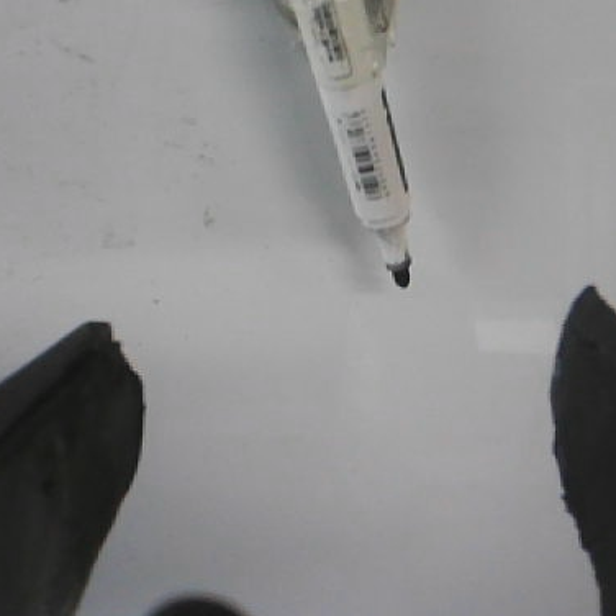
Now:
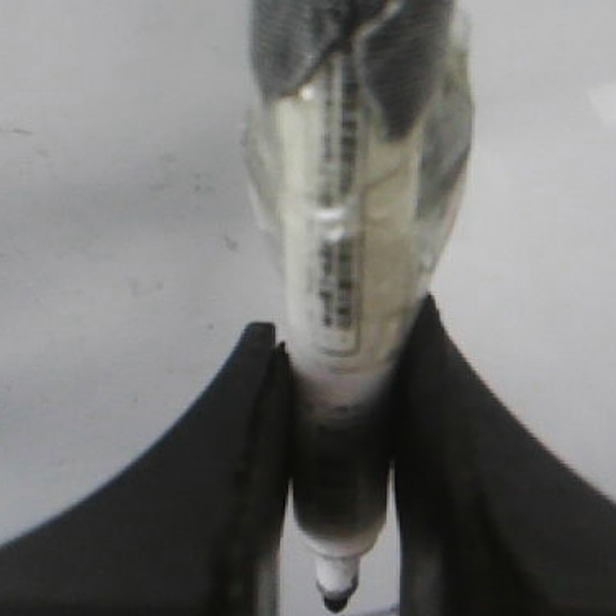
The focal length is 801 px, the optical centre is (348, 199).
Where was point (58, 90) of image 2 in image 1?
[165, 22]
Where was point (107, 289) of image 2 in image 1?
[110, 224]
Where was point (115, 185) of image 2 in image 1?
[167, 123]
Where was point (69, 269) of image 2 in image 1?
[89, 191]
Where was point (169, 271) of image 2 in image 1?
[171, 224]
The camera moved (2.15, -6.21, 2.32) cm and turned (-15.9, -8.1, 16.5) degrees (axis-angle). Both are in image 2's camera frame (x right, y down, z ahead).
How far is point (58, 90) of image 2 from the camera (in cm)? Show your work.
Same point in image 1: (165, 22)
Lens distortion: small
With the camera's turn undone = (165, 22) rotated by (15.9, 8.1, -16.5) degrees = (190, -171)
Shift in y = -171 − 90 = -261 px
Pixels from centre = -171 − 199 = -370 px
Depth = (focal length × move down − pixels from centre × move ahead) / shift = (801 × (-6.21) − (-370) × 2.32) / (-261) = (-4974.21 − (-858.4)) / (-261) = -4115.81 / (-261) = 15.8 cm
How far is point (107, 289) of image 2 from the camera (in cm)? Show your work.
Same point in image 1: (110, 224)
Lens distortion: small
With the camera's turn undone = (110, 224) rotated by (15.9, 8.1, -16.5) degrees = (210, 54)
Shift in y = 54 − 289 = -235 px
Pixels from centre = 54 − 199 = -145 px
Depth = (focal length × move down − pixels from centre × move ahead) / shift = (801 × (-6.21) − (-145) × 2.32) / (-235) = (-4974.21 − (-336.4)) / (-235) = -4637.81 / (-235) = 19.7 cm
